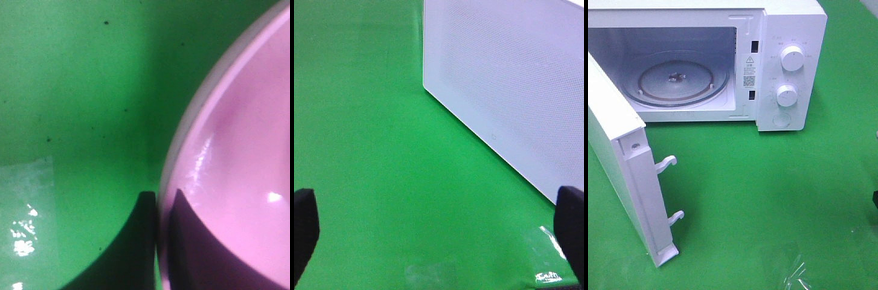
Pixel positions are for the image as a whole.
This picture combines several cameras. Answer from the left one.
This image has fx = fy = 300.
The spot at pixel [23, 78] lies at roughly 11.9 cm from the camera.
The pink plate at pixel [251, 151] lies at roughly 13.4 cm from the camera.
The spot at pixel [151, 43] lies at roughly 12.1 cm from the camera.
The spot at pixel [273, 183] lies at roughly 14.3 cm from the camera.
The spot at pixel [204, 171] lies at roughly 12.5 cm from the camera.
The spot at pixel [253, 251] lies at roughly 14.8 cm from the camera.
